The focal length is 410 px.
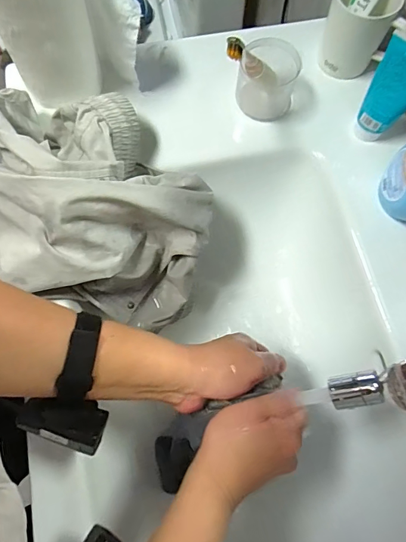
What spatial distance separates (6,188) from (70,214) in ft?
0.26

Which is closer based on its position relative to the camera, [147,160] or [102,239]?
[102,239]

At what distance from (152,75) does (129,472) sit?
506mm

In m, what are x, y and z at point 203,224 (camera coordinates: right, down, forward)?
(0.000, -0.052, 0.449)

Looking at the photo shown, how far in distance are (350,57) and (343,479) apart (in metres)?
0.54

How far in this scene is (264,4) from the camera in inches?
37.64

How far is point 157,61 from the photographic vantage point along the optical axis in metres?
0.55

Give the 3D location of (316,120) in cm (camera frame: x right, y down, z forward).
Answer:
(15.4, -20.4, 53.7)

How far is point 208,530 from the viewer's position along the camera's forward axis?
31.3cm

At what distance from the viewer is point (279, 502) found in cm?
51.8

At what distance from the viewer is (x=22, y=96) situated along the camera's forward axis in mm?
456

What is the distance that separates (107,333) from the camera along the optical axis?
0.33 meters

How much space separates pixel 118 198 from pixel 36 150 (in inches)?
3.49

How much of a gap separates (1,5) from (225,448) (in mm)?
454

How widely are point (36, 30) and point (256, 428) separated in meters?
0.44

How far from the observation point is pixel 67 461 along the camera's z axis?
415mm

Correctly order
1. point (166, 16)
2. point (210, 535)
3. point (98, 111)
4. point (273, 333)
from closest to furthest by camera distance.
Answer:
point (210, 535) < point (98, 111) < point (273, 333) < point (166, 16)

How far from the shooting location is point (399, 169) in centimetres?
45.5

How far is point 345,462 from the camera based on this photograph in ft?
1.71

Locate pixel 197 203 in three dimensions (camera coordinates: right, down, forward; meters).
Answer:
(-0.006, -0.076, 0.450)

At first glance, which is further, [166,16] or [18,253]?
[166,16]

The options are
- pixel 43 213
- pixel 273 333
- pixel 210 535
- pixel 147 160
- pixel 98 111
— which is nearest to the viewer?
pixel 210 535

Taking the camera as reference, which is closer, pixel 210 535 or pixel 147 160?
pixel 210 535
